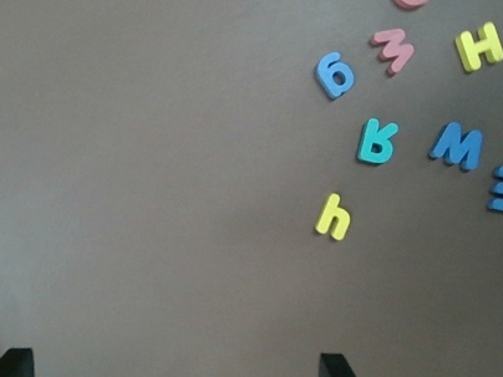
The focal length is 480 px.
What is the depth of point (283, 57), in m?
0.390
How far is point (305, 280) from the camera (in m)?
0.399
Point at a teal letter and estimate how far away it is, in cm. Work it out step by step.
Location: (376, 148)
Edges: (373, 164), (380, 128)
Size in the image = sqrt((380 - 373)^2 + (164 - 128)^2) = 37 px
True size ≈ 2.9 cm
Depth = focal length * true size / size in the image = 480 * 2.9 / 37 = 37.6 cm
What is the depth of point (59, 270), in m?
0.390
